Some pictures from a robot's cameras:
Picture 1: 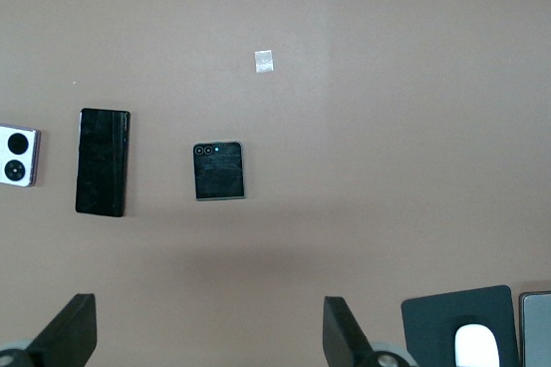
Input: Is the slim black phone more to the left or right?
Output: Left.
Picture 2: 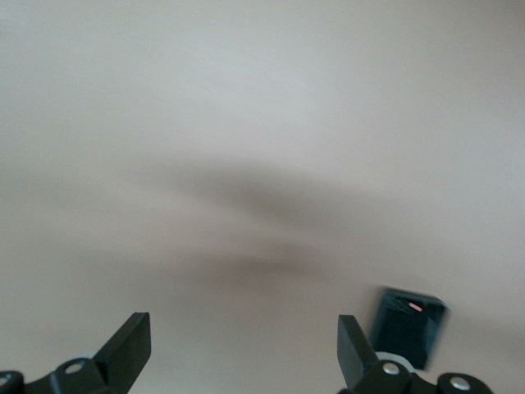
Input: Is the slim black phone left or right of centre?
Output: Right.
